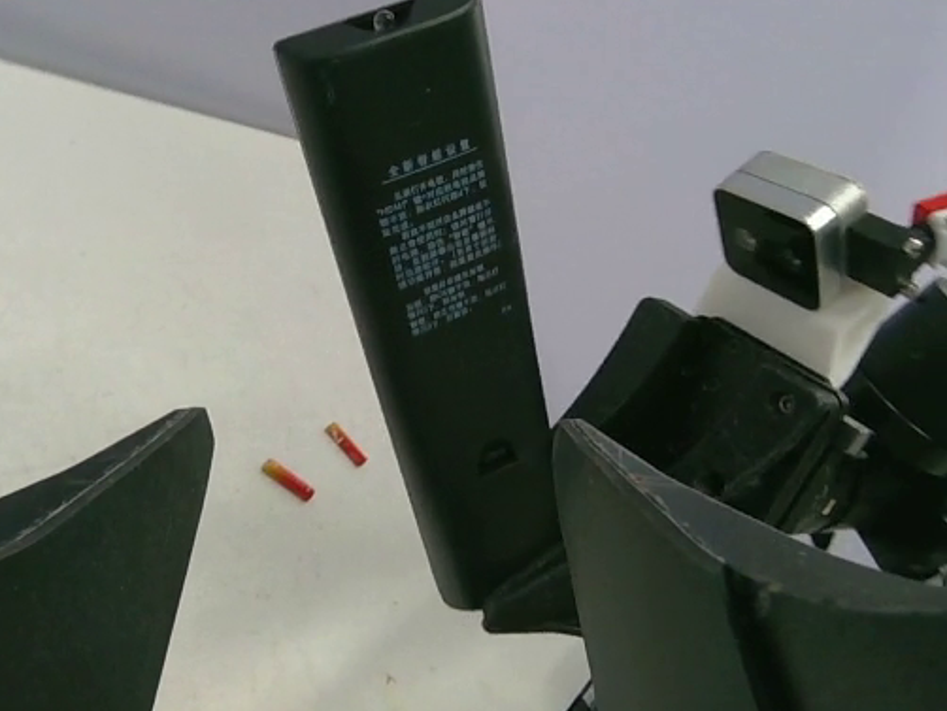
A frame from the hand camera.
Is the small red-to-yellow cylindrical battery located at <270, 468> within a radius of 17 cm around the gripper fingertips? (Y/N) N
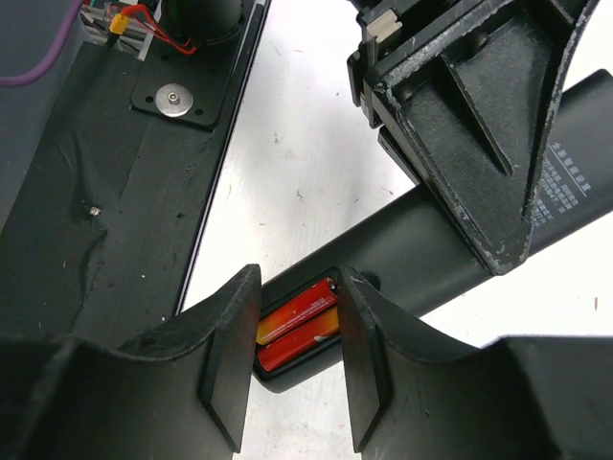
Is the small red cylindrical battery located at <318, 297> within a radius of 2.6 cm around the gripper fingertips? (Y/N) Y
